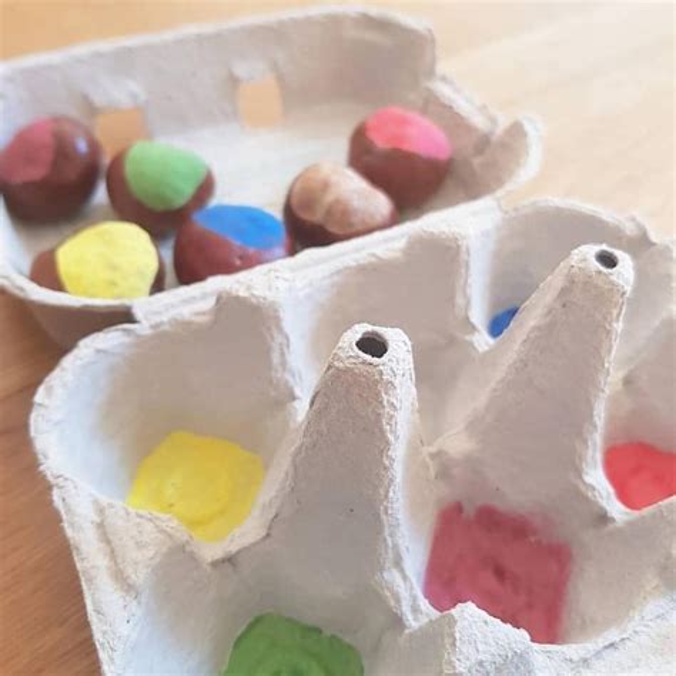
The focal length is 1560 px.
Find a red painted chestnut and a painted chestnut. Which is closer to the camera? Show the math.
Red painted chestnut: pixel (401, 154), depth ≈ 43.0 cm
Painted chestnut: pixel (103, 263), depth ≈ 38.7 cm
Comparison: 38.7 < 43.0
Answer: painted chestnut
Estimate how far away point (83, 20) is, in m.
0.512
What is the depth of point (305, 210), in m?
0.411
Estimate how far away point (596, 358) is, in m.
0.330
